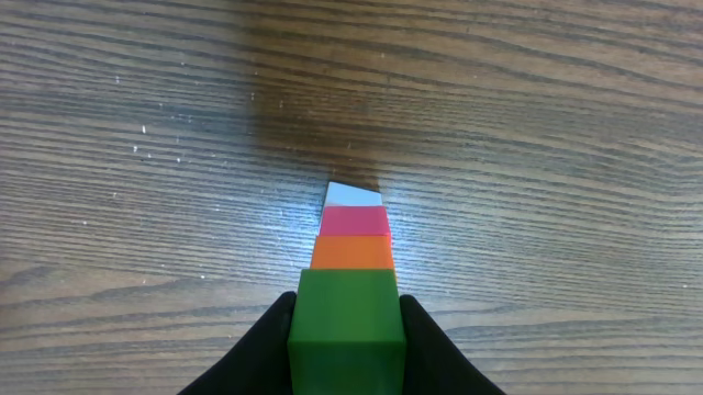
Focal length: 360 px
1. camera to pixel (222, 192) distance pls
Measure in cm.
Somewhere near 17.7 centimetres.
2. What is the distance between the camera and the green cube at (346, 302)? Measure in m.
Depth: 0.085 metres.
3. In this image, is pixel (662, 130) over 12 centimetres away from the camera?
Yep
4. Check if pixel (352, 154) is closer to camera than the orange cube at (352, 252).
Nope
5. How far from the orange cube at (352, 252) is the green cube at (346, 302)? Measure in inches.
Best guess: 0.9 inches.
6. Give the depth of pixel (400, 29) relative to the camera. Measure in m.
Roughly 0.151 metres from the viewpoint.
